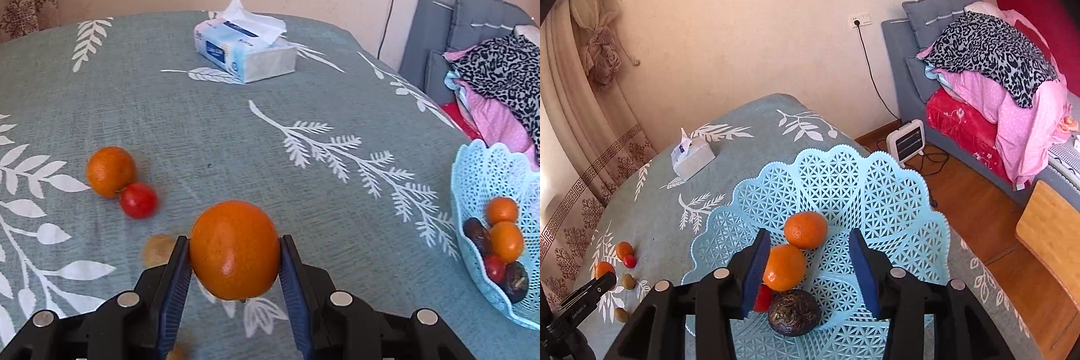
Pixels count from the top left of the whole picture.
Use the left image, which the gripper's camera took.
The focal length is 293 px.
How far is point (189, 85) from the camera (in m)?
0.33
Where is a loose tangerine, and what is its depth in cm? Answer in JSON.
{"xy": [110, 172], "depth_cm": 19.5}
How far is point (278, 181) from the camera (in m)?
0.24
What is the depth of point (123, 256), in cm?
18.0
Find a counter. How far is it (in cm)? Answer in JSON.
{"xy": [190, 122], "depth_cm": 28.6}
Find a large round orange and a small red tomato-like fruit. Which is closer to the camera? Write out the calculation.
Large round orange: pixel (234, 249), depth ≈ 10.2 cm
Small red tomato-like fruit: pixel (138, 200), depth ≈ 19.3 cm
Compare the depths: 10.2 < 19.3
Closer to the camera: large round orange
